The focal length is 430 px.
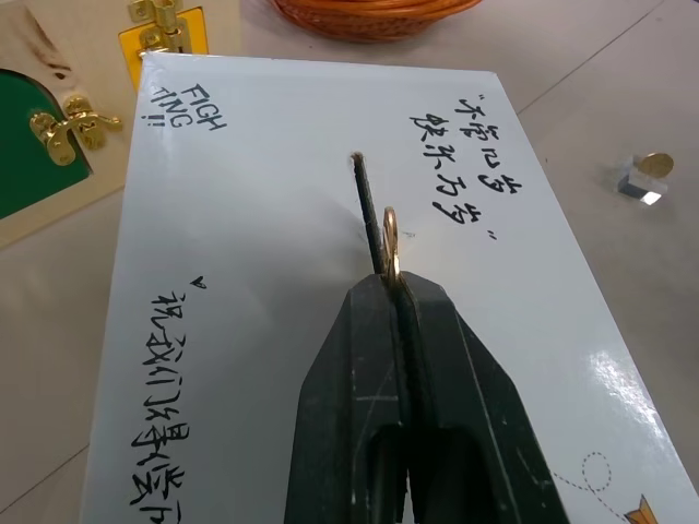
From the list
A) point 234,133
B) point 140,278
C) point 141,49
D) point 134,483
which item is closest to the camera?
point 134,483

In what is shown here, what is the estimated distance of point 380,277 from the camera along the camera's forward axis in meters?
0.10

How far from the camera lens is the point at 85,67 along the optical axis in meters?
0.21

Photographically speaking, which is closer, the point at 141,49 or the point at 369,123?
the point at 369,123

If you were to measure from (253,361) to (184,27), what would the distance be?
208 millimetres

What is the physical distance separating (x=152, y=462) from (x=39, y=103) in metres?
0.20

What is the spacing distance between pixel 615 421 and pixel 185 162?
134 mm

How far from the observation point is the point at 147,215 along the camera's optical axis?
11.2 centimetres

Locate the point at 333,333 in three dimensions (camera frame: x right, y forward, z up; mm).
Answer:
(-3, 75, -12)

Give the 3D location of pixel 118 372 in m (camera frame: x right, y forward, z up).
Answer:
(-0.050, 0.093, -0.024)

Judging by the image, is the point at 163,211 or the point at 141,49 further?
the point at 141,49

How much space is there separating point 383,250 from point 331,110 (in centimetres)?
6.1

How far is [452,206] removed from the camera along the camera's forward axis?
0.432ft

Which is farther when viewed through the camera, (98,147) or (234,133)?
(98,147)

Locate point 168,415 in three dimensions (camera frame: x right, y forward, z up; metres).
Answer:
(-0.038, 0.091, -0.032)

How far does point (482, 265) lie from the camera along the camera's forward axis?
123 millimetres

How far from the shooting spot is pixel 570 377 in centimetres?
11.1

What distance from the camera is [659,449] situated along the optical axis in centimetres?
10.5

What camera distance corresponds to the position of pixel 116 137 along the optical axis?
25.0 cm

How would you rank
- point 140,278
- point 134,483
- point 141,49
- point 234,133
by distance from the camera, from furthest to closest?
point 141,49 > point 234,133 > point 140,278 > point 134,483

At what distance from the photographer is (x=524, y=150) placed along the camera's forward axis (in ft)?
0.53
